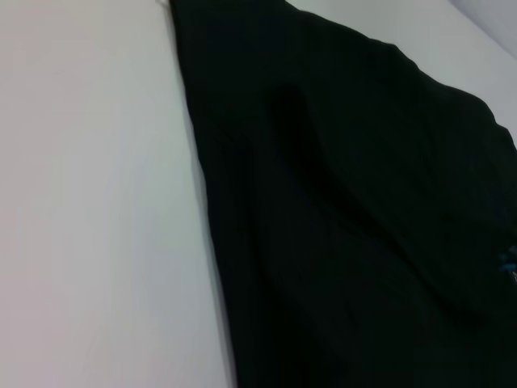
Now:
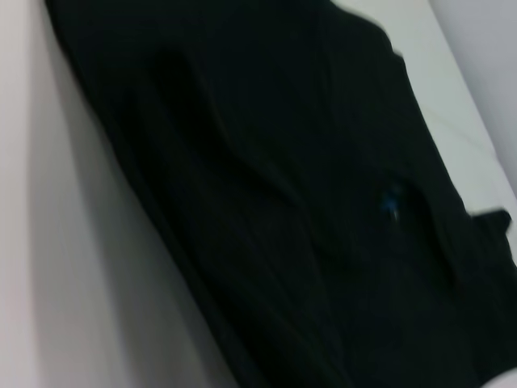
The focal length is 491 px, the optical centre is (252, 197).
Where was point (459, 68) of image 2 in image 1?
out of view
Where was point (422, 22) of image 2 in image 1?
out of view
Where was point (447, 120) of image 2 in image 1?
out of view
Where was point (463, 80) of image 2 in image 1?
out of view
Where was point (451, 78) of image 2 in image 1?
out of view
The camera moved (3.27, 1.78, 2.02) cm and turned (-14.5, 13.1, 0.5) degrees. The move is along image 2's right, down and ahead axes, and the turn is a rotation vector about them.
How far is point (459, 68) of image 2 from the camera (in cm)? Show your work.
Match in image 1: out of view, so can't triangulate
Estimated depth ≈ 97.1 cm
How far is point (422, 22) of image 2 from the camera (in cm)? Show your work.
Match in image 1: out of view, so can't triangulate
Estimated depth ≈ 88.6 cm
